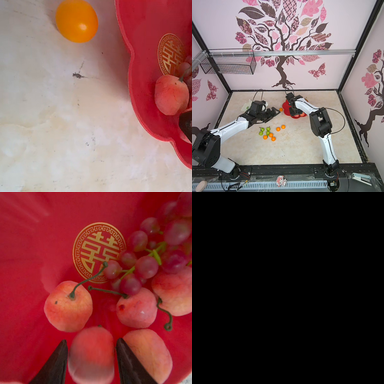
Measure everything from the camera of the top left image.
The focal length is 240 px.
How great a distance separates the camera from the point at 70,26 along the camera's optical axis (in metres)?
0.208

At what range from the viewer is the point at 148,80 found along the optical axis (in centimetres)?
27.4

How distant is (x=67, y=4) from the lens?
0.682 feet

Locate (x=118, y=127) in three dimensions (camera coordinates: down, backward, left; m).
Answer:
(0.031, -0.249, -0.025)

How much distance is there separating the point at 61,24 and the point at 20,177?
0.116 m

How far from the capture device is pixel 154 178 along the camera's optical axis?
0.270 metres

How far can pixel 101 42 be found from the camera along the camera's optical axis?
24.8cm

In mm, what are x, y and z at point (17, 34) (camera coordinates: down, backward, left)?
(-41, -209, 54)

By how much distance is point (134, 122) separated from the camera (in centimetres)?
26.0

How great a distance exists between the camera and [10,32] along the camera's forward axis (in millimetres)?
207

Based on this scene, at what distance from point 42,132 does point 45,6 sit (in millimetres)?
97

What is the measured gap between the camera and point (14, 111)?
7.91 inches

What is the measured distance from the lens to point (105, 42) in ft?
0.823

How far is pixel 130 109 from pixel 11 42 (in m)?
0.121

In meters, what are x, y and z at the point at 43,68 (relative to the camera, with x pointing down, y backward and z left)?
(-0.020, -0.216, 0.039)

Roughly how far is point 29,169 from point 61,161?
0.026 meters

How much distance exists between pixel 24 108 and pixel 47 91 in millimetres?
22

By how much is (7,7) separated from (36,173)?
0.387 feet
